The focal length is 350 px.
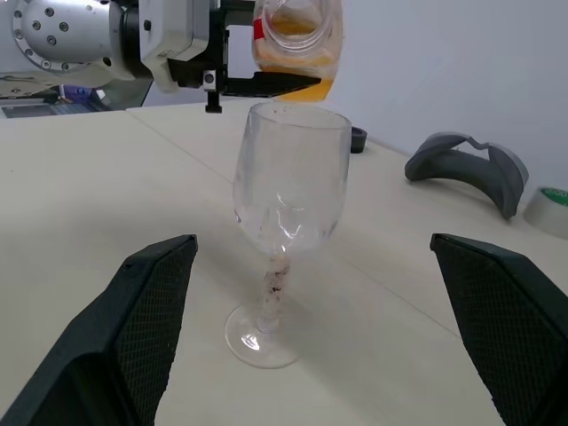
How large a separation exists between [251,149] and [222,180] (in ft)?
0.956

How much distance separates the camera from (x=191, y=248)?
0.323 feet

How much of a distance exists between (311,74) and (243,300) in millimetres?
184

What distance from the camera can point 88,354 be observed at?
2.21 inches

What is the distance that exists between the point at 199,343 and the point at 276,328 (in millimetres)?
59

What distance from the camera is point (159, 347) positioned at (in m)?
0.074

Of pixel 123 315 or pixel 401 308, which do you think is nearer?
pixel 123 315

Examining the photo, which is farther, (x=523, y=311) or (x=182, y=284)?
(x=182, y=284)

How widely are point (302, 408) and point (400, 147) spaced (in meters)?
0.539

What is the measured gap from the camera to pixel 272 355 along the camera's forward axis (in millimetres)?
257

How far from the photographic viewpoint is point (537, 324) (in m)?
0.062

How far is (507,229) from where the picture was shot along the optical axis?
0.478m

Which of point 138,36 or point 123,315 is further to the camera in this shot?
point 138,36

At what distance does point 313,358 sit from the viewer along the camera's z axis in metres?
0.258

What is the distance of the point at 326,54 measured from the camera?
21.7cm

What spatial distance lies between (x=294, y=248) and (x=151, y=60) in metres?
0.137

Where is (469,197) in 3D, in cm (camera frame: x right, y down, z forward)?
(29.4, -2.5, 54.4)

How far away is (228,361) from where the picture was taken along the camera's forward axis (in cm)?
24.9

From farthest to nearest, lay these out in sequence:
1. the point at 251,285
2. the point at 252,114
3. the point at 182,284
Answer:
1. the point at 251,285
2. the point at 252,114
3. the point at 182,284

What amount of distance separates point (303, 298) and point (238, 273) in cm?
6.3

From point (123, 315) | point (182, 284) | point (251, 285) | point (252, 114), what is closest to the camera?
point (123, 315)

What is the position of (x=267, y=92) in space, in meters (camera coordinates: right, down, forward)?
(-0.008, -0.083, 0.241)

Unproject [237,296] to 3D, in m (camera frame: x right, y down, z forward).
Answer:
(-0.036, 0.071, 0.299)
